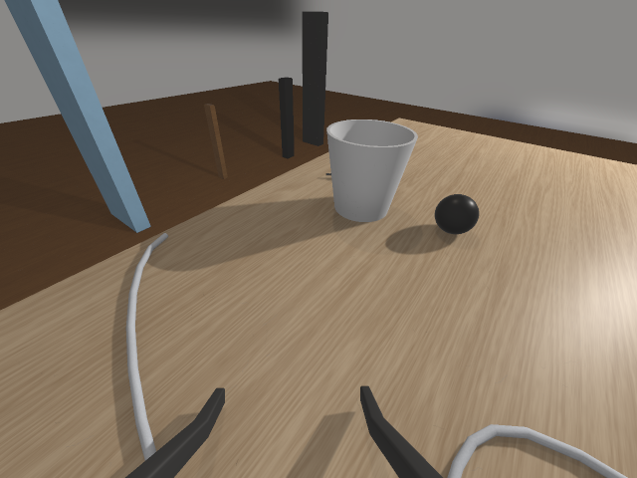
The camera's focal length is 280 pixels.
I'd like to know the distance between the cup located at (367, 165) and the ball located at (456, 214).
A) 34.2 cm
B) 18.0 cm
C) 5.0 cm
D) 9.5 cm
Answer:
D
Depth comparison between the cup located at (367, 165) and the point at (304, 223): which is farther?
A) the point at (304, 223)
B) the cup located at (367, 165)
Answer:
A
Check whether the distance from the camera to the point at (20, 388) is below 8 cm.
A) No
B) Yes
Answer:
A
Give the depth of the ball located at (456, 214) relative to the camera.
A) 26.1 cm
B) 114.5 cm
C) 54.6 cm
D) 12.4 cm
Answer:
A
